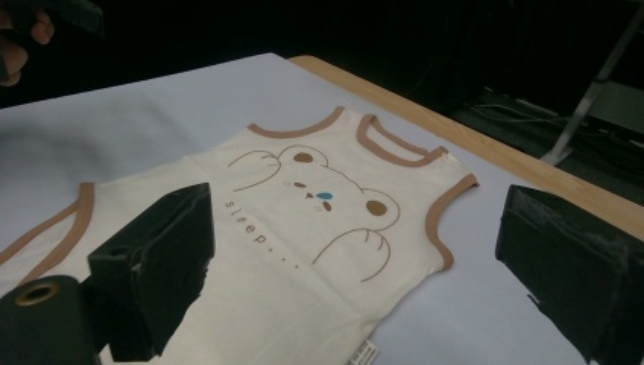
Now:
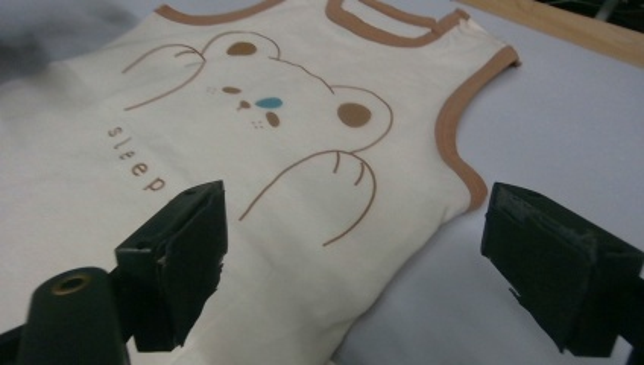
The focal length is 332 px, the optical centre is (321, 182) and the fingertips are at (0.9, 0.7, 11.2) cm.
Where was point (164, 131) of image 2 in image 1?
[261, 207]
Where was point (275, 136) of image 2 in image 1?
[329, 216]
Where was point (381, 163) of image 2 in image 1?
[393, 238]
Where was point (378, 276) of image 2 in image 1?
[393, 299]
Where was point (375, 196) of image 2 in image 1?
[390, 257]
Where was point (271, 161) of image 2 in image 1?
[328, 232]
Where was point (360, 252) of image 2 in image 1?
[381, 286]
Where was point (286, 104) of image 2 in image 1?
[334, 197]
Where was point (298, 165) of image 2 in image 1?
[344, 235]
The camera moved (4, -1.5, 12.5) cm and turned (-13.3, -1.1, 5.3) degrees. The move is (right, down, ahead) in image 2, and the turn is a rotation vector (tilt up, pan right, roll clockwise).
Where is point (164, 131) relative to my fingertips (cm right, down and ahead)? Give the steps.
Match in image 1: (261, 207)
Lens distortion: small
With the camera's turn undone = (261, 207) rotated by (13.3, 1.1, -5.3) degrees = (266, 135)
Shift in x = 266 − 164 = 102 px
Pixels from centre = 266 − 321 = -55 px
Depth = (focal length × move right − pixels from centre × move ahead) ÷ shift = (332 × 4 − (-55) × 12.5) ÷ 102 = (1328 − (-687.5)) ÷ 102 = 2015.5 ÷ 102 = 19.8 cm
Right of the camera = (x − centre x) × depth ÷ focal length = (164 − 321) × 19.8 ÷ 332 = -9.4 cm
Down from the camera = (y − centre y) × depth ÷ focal length = (131 − 182) × 19.8 ÷ 332 = -3.0 cm
Offset = (right, down, depth) − fingertips = (-9.4, -3.0, 19.8) − (0.9, 0.7, 11.2) = (-10.3, -3.7, 8.6) cm
Would closing now pinch that exact spot? no
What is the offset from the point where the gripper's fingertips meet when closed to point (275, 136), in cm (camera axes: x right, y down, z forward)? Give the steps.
Match in image 1: (329, 216)
Lens distortion: small
With the camera's turn undone = (329, 216) rotated by (13.3, 1.1, -5.3) degrees = (335, 137)
Shift in x = 335 − 275 = 60 px
Pixels from centre = 335 − 321 = 14 px
Depth = (focal length × move right − pixels from centre × move ahead) ÷ shift = (332 × 4 − 14 × 12.5) ÷ 60 = (1328 − 175) ÷ 60 = 1153 ÷ 60 = 19.2 cm
Right of the camera = (x − centre x) × depth ÷ focal length = (275 − 321) × 19.2 ÷ 332 = -2.7 cm
Down from the camera = (y − centre y) × depth ÷ focal length = (136 − 182) × 19.2 ÷ 332 = -2.7 cm
Offset = (right, down, depth) − fingertips = (-2.7, -2.7, 19.2) − (0.9, 0.7, 11.2) = (-3.6, -3.4, 8.0) cm
Would closing now pinch that exact spot? no
